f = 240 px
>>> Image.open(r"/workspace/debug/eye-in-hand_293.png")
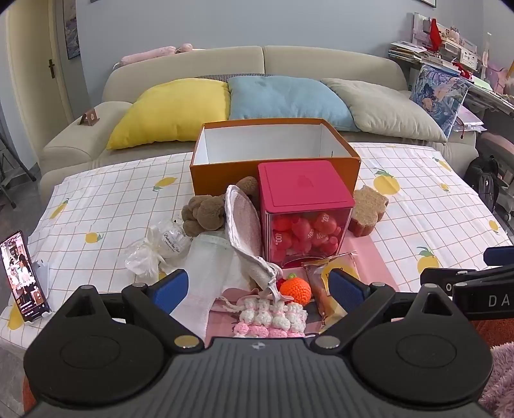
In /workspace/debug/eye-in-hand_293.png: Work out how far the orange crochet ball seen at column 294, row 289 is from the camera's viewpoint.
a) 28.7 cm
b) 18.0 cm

a)

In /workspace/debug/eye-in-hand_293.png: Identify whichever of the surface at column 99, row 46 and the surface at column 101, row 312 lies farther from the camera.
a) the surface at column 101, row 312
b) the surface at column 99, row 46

b)

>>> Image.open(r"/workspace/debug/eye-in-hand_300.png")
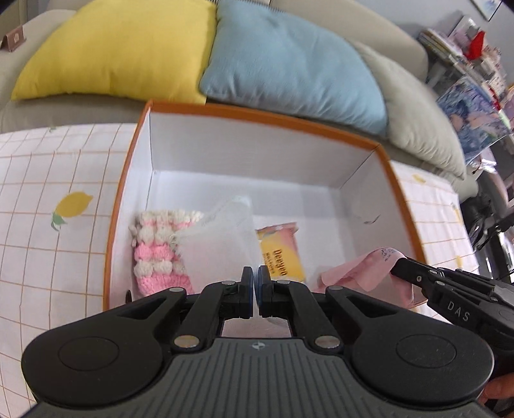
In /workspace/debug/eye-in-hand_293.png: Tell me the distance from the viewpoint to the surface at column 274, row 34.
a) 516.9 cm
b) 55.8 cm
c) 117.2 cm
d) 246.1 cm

c)

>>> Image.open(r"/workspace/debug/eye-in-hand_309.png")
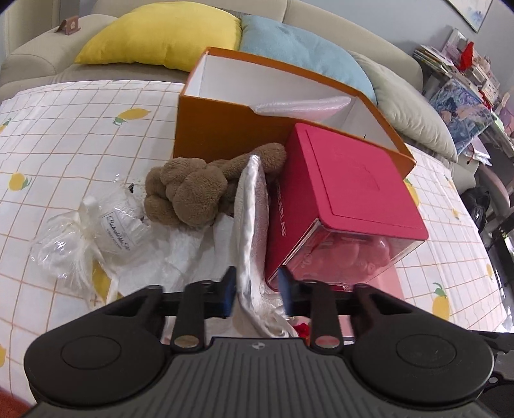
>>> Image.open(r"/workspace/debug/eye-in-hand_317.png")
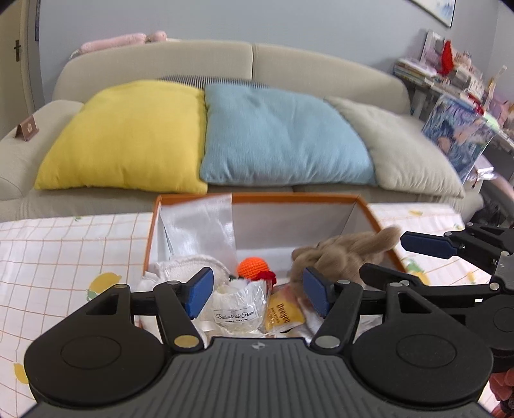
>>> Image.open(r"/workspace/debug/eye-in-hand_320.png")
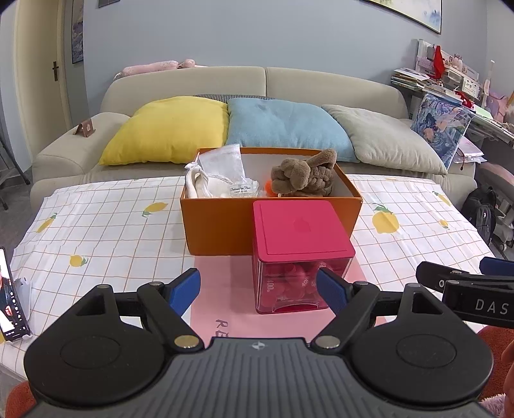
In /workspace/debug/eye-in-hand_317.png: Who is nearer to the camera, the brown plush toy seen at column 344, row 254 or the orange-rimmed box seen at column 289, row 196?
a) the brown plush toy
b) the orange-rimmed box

a)

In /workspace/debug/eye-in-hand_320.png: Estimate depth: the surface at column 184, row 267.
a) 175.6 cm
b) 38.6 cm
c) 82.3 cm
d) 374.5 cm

b)

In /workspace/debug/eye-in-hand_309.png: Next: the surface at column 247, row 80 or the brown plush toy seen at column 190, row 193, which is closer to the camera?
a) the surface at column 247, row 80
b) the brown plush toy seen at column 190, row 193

b)

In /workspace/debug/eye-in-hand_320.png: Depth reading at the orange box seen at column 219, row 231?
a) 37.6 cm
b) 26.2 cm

a)

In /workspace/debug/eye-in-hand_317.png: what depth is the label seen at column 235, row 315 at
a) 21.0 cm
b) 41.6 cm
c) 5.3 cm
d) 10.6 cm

a)

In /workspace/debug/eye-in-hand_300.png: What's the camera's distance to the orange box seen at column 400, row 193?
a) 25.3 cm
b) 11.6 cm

a)

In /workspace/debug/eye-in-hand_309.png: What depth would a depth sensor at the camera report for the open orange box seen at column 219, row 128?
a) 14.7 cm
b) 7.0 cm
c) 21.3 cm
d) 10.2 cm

c)

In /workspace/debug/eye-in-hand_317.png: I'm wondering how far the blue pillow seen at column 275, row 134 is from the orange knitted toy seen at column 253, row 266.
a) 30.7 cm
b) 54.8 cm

a)

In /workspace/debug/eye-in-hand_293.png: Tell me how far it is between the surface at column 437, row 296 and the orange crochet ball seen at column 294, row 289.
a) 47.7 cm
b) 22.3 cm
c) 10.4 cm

b)

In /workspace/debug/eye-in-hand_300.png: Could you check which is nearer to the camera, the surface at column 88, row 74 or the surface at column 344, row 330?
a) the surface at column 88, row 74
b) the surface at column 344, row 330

b)

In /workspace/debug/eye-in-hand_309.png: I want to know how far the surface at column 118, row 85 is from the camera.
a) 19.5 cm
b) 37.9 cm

b)

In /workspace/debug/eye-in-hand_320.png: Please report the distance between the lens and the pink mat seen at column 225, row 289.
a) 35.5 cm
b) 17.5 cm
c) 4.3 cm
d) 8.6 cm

a)

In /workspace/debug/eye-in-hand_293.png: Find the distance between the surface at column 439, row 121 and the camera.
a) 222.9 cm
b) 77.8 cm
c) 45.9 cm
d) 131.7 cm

b)

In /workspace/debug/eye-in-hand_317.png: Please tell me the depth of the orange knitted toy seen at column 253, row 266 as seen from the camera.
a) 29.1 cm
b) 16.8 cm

a)

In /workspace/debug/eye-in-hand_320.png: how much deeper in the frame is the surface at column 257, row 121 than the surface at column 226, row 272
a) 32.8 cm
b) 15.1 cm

a)

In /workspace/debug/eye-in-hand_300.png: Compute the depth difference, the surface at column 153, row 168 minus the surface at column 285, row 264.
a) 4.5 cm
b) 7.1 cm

a)

